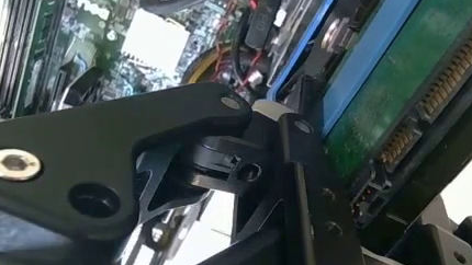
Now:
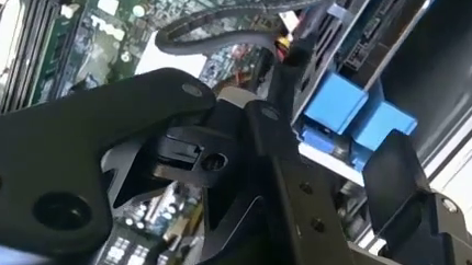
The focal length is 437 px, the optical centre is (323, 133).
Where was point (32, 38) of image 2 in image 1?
[19, 20]
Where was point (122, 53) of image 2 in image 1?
[108, 31]
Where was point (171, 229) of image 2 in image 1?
hidden
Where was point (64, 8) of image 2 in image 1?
out of view
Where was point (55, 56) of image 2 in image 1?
[43, 36]
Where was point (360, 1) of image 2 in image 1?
out of view
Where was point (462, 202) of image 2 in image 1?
hidden
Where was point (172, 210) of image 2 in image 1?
hidden
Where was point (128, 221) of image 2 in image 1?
hidden
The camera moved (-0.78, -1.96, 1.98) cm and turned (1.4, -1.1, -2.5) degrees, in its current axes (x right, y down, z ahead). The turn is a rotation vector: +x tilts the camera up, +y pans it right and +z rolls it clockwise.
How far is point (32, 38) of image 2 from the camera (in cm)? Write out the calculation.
Match in image 1: (19, 20)
Lens distortion: too large to triangulate
Depth: about 32.5 cm
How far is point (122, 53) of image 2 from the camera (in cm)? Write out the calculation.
Match in image 1: (108, 31)
Lens distortion: small
Without the rotation = (108, 31) rotated by (-1.4, 1.1, 2.5) degrees = (124, 34)
Shift in y = 34 - 53 = -19 px
Pixels from centre = 34 - 133 = -99 px
Depth = (focal length * move down - pixels from centre * move ahead) / shift = (437 * (-1.96) - (-99) * 1.98) / (-19) = (-856.52 - (-196.02)) / (-19) = -660.5 / (-19) = 34.8 cm
